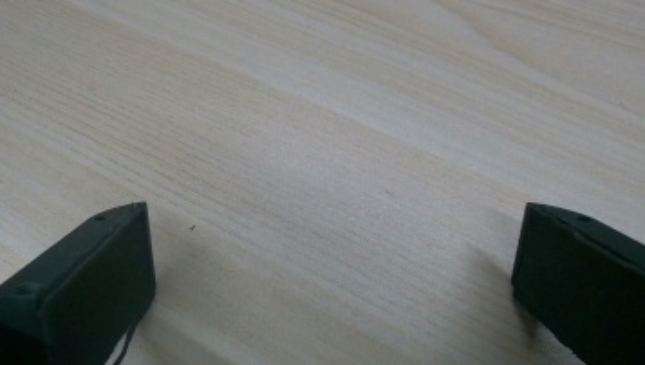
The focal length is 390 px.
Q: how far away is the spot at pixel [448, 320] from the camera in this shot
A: 9.9 centimetres.
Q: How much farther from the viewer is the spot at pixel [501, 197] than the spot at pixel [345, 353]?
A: 2.2 centimetres.
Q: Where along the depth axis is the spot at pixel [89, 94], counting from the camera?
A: 12.6 centimetres.
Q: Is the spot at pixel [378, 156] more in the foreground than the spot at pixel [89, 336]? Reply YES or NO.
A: NO.
